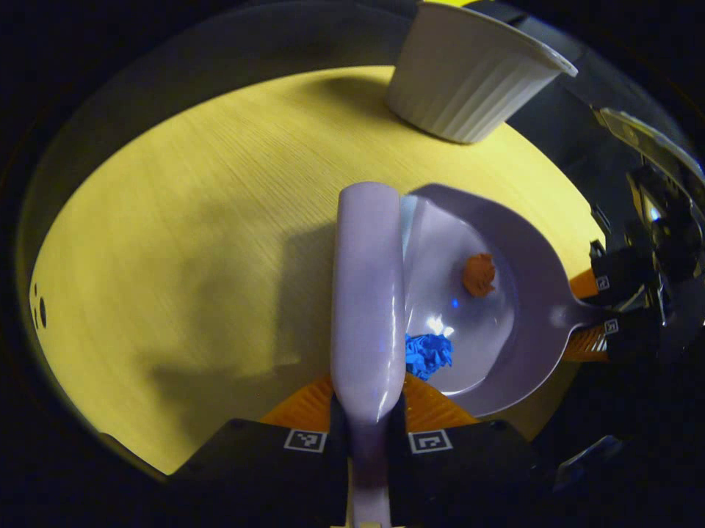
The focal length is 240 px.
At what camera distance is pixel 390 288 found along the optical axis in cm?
11.5

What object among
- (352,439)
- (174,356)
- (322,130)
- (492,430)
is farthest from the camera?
(322,130)

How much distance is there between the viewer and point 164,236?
170 mm

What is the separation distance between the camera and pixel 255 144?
217mm

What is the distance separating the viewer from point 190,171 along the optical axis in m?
0.19

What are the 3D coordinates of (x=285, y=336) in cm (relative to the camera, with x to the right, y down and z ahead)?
(-5.3, 6.3, 16.9)

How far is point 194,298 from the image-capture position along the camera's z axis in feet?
0.54

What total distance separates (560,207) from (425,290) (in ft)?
1.12

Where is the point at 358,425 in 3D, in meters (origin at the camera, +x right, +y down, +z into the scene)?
(0.001, 0.092, 0.092)

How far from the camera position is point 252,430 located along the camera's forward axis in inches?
2.52

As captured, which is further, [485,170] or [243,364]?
[485,170]

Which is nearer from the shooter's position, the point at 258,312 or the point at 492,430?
the point at 492,430

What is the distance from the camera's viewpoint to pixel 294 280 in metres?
0.18

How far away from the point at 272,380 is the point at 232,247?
128 mm

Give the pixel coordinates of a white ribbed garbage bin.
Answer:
(468, 73)

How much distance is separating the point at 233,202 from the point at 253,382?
0.18 meters

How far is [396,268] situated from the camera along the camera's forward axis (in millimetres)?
121

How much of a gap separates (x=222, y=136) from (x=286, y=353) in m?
0.28
